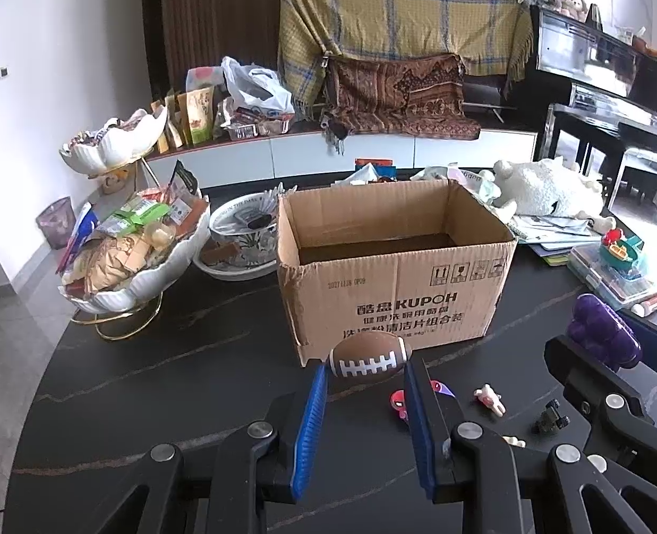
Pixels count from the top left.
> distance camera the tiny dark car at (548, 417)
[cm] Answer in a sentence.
The estimated depth of the tiny dark car at (548, 417) from the camera is 25.0 cm.
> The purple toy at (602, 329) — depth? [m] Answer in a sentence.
In this image, the depth of the purple toy at (602, 329) is roughly 0.090 m.
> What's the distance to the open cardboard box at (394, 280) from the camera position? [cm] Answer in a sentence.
From where the picture was taken, the open cardboard box at (394, 280) is about 29.6 cm away.
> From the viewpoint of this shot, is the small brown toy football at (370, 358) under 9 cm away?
no
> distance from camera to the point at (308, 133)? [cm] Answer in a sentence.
Relative to the camera, the point at (308, 133) sits at a depth of 135.1 cm.
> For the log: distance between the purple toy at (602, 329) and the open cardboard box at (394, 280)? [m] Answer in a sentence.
As the crow flies, the purple toy at (602, 329) to the open cardboard box at (394, 280) is 0.210 m.
